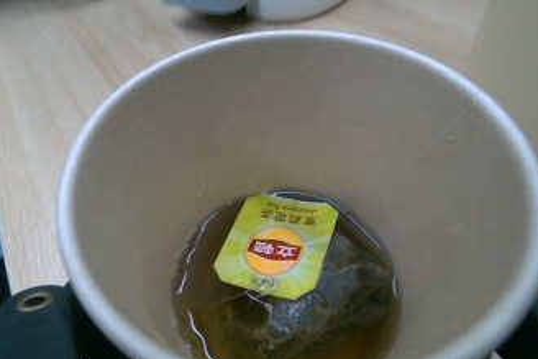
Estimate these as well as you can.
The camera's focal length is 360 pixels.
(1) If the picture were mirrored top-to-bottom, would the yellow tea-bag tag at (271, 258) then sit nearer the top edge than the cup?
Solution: yes
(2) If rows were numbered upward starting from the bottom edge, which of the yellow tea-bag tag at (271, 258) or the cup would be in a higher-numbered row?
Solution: the cup
